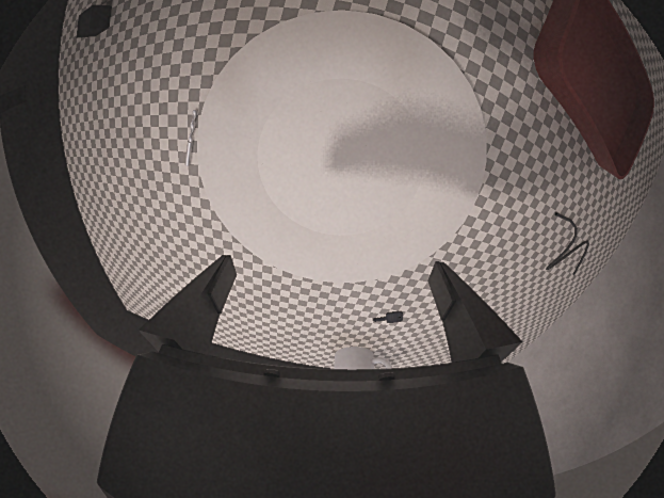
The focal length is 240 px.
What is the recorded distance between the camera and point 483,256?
24.3cm

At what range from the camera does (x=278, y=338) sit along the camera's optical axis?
0.376 meters

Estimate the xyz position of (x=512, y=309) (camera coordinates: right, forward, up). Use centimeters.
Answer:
(30.4, 30.9, -10.3)

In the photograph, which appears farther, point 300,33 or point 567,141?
point 567,141

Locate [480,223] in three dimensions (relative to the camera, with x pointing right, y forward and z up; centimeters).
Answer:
(15.8, 21.7, 2.7)

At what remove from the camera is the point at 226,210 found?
0.682 feet

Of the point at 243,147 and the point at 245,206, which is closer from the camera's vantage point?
the point at 243,147

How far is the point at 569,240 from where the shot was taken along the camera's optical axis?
21.5 cm

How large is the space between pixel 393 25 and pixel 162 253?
14.15 inches

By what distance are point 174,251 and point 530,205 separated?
440mm

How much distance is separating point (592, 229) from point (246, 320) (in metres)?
0.567

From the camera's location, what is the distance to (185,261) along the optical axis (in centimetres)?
27.7

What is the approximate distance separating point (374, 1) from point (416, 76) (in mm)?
71

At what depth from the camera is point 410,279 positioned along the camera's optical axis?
0.272 m

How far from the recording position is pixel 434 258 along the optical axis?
25.0 centimetres

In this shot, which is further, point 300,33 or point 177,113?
point 177,113

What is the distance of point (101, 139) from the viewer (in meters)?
0.165
